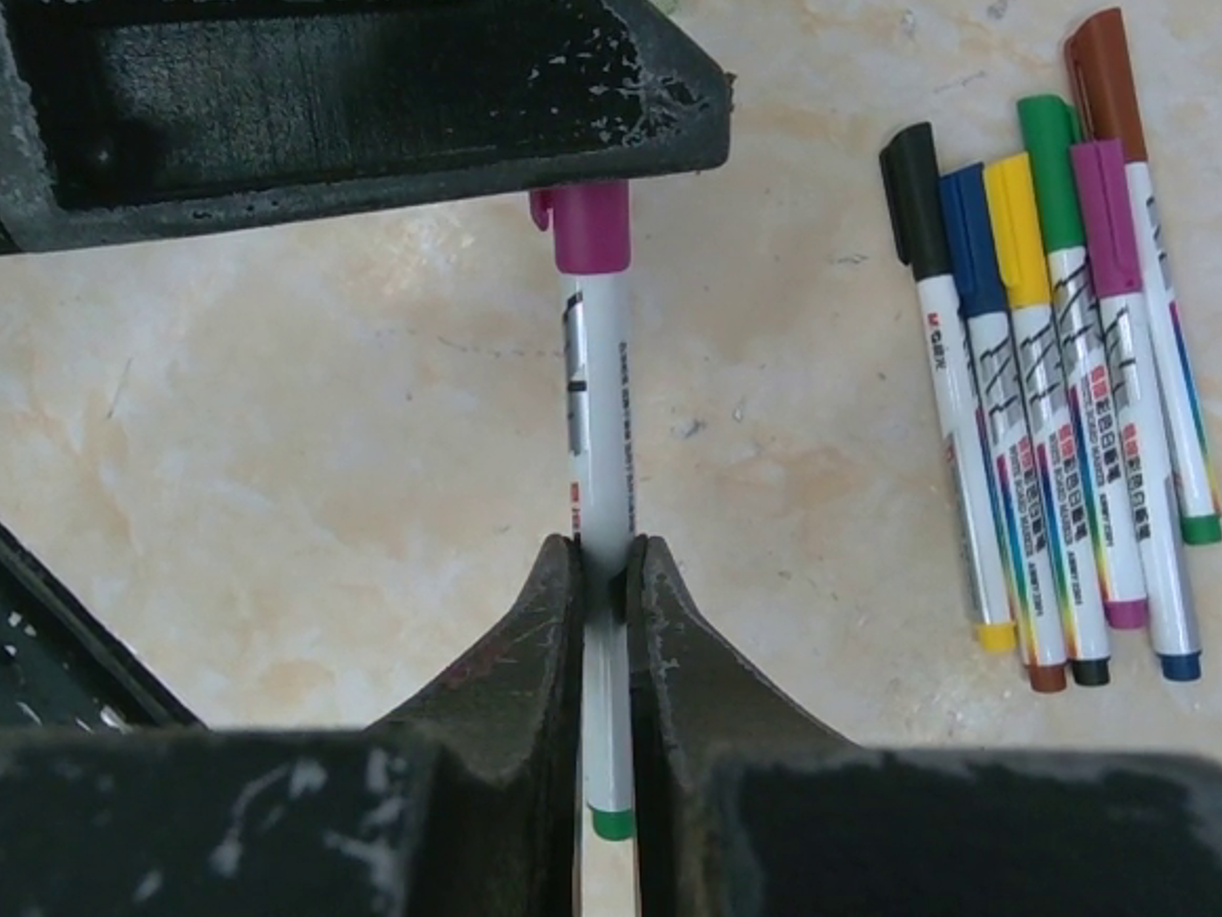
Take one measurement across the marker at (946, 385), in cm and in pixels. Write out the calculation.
Physical size ≈ 13.9 cm
Endpoints: (902, 128), (992, 651)
Size in pixels = √((992 − 902)² + (651 − 128)²) = 531 px
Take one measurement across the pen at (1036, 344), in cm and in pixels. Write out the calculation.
Physical size ≈ 13.7 cm
Endpoints: (1004, 161), (1096, 685)
Size in pixels = √((1096 − 1004)² + (685 − 161)²) = 532 px
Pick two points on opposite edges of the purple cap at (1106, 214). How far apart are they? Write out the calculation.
Physical size ≈ 3.9 cm
Endpoints: (1094, 141), (1119, 293)
Size in pixels = √((1119 − 1094)² + (293 − 141)²) = 154 px
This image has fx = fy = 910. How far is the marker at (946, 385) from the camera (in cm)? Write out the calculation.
Distance from the camera = focal length × physical size / size in pixels = 910 × 13.9 / 531 = 23.8 cm
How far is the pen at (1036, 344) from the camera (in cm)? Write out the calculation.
Distance from the camera = focal length × physical size / size in pixels = 910 × 13.7 / 532 = 23.4 cm
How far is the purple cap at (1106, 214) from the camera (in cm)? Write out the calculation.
Distance from the camera = focal length × physical size / size in pixels = 910 × 3.9 / 154 = 23.0 cm
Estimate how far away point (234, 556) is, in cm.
27.6
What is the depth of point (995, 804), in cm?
3.3
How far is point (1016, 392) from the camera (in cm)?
23.7
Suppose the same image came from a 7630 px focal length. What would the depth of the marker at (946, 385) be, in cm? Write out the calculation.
Distance from the camera = focal length × physical size / size in pixels = 7630 × 13.9 / 531 = 199.7 cm
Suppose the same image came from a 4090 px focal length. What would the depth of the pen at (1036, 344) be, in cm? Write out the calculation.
Distance from the camera = focal length × physical size / size in pixels = 4090 × 13.7 / 532 = 105.3 cm
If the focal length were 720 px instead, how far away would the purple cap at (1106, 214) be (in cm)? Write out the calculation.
Distance from the camera = focal length × physical size / size in pixels = 720 × 3.9 / 154 = 18.2 cm
